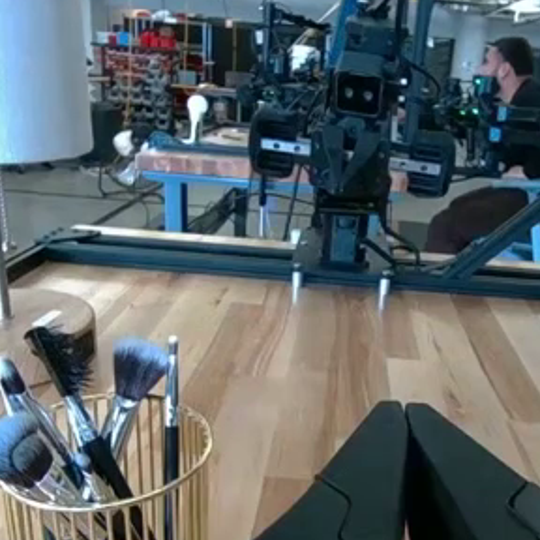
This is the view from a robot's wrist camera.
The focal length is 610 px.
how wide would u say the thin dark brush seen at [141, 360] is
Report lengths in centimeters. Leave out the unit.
2.1
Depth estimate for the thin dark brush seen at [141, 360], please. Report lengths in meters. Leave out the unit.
0.249
